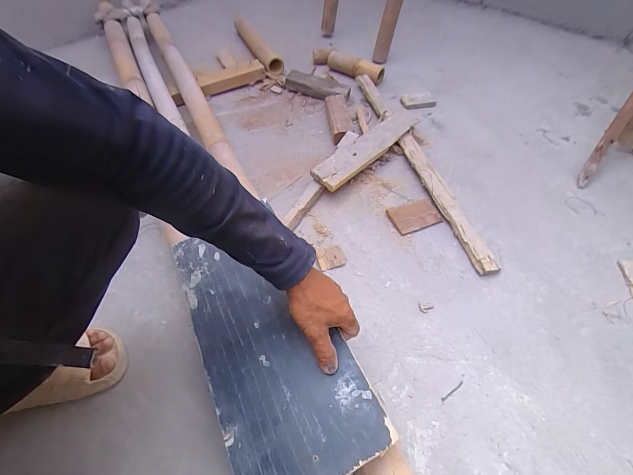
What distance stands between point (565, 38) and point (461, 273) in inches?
48.44

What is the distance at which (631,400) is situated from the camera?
56.2cm

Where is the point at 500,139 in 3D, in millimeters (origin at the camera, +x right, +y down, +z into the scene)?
(546, -290, 973)

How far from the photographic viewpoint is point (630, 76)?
1.116m

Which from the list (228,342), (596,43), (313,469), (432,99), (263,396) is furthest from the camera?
(596,43)

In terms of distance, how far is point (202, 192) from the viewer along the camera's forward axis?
319mm

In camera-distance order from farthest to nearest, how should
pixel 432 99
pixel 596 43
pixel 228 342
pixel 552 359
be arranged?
pixel 596 43 > pixel 432 99 > pixel 552 359 > pixel 228 342

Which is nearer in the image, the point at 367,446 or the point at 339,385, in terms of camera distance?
the point at 367,446

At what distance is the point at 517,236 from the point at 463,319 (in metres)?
0.280

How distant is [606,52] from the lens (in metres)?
1.232

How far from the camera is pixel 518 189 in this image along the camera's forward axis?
0.856 metres

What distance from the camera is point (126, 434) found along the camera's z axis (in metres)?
0.540

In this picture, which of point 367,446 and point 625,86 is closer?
point 367,446

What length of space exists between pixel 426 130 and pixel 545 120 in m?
0.368

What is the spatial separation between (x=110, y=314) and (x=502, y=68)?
1.418 m

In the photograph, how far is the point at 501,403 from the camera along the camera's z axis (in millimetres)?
558

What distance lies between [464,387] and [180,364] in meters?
0.514

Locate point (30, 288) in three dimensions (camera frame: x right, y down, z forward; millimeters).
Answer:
(-274, 49, 315)

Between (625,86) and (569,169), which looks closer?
(569,169)

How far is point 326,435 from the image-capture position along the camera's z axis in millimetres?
407

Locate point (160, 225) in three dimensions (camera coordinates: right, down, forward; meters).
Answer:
(-0.379, -0.030, 0.799)

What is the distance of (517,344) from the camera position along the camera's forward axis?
61.7 centimetres

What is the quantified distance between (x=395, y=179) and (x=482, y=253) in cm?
29.0
